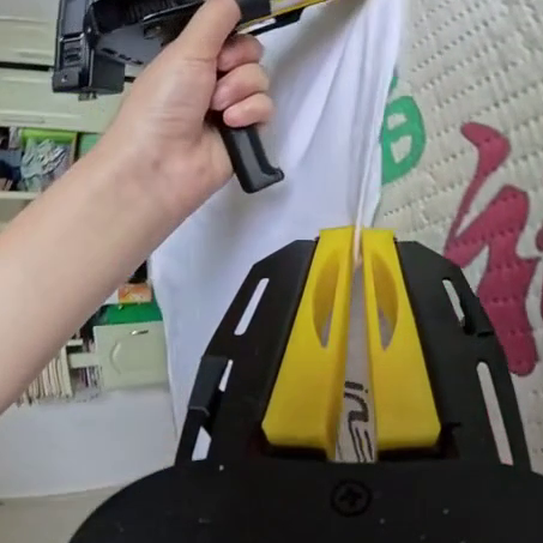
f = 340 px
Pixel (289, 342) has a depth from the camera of 0.081 meters.
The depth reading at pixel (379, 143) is 0.189 meters.
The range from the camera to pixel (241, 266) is 0.348 meters.
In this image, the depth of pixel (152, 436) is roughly 2.782 meters.
